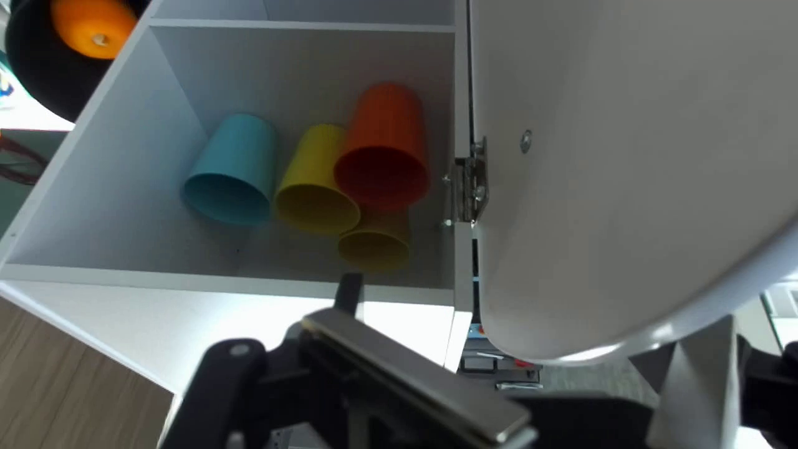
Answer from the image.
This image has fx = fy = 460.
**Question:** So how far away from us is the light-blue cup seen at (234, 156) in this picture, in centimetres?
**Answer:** about 39.4 centimetres

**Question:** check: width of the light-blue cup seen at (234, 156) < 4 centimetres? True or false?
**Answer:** false

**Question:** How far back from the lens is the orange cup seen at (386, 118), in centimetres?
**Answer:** about 35.9 centimetres

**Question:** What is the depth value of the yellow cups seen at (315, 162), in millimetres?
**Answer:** about 399 millimetres

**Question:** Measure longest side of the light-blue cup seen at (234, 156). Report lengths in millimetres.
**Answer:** about 103 millimetres

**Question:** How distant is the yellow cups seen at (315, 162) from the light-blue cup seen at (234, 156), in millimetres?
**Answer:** about 69 millimetres

